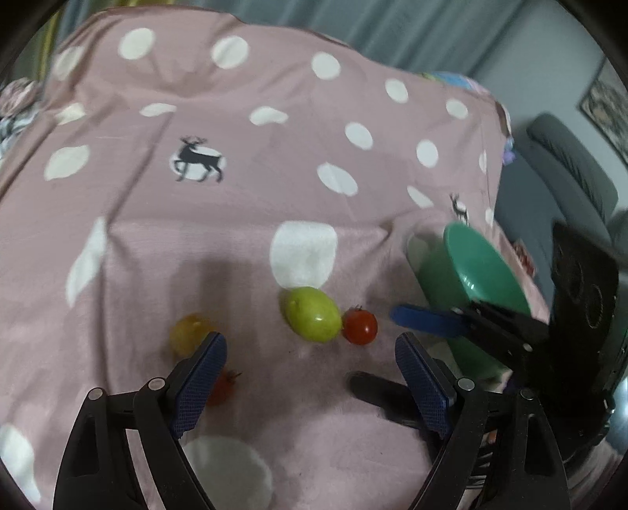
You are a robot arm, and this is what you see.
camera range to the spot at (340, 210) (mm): 297
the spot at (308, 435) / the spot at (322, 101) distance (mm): 531
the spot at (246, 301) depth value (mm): 177
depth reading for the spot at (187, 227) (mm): 161
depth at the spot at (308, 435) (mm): 138
